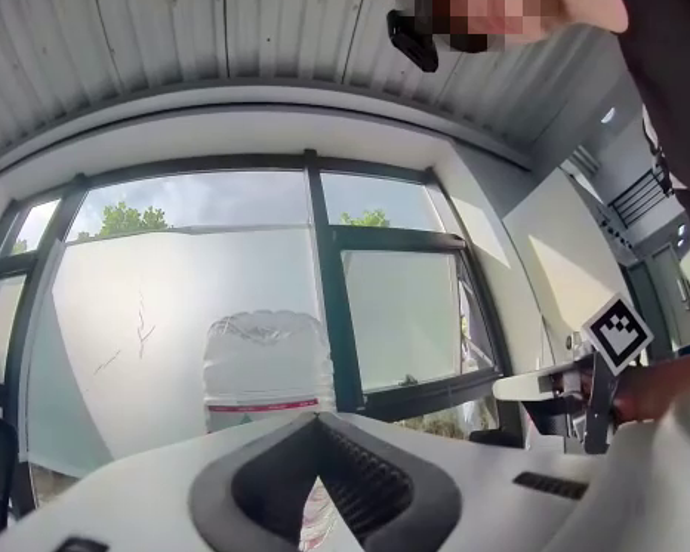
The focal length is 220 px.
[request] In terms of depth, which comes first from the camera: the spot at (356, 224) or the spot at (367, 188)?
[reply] the spot at (356, 224)
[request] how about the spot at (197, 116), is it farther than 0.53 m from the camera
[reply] yes
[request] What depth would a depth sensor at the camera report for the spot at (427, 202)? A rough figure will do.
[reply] approximately 1.6 m
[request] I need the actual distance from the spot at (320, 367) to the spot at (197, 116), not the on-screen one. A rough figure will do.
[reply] approximately 1.5 m
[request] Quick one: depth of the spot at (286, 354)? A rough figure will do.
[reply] approximately 0.3 m
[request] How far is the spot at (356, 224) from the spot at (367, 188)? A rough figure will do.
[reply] approximately 0.4 m
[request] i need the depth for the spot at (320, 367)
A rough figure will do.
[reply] approximately 0.3 m
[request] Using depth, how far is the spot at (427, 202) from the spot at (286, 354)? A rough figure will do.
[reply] approximately 1.6 m
